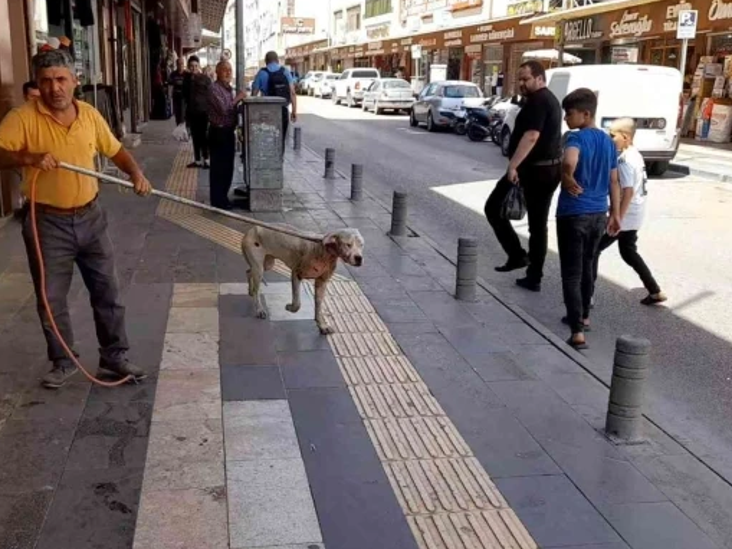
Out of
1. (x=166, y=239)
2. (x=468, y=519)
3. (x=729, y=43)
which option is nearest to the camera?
(x=468, y=519)

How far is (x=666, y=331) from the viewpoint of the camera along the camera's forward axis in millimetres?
6310

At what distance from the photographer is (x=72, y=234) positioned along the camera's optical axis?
4208 millimetres

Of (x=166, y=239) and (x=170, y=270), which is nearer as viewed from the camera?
(x=170, y=270)

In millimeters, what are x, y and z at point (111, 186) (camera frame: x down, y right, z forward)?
(-1341, -3859, 11978)

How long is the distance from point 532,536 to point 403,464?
75 cm

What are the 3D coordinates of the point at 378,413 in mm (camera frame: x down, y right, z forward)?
(762, 70, 4382)

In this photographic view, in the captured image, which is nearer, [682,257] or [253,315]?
[253,315]

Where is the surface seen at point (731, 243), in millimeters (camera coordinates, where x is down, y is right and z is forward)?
(-364, 4310, 9600)

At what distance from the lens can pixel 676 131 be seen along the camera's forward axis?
598 inches

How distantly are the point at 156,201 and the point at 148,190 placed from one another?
21.9 ft

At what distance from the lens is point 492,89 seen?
3549 cm

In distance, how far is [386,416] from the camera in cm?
435

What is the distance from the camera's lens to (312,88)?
5219cm

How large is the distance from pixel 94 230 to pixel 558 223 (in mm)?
3166

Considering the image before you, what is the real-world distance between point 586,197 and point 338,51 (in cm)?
6109

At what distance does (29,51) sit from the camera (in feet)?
29.9

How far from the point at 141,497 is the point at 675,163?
15556mm

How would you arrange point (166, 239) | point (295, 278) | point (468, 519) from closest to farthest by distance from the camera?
point (468, 519) → point (295, 278) → point (166, 239)

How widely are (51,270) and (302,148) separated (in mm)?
14995

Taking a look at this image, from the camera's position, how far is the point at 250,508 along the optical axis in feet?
11.0

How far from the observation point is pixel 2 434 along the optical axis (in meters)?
3.88
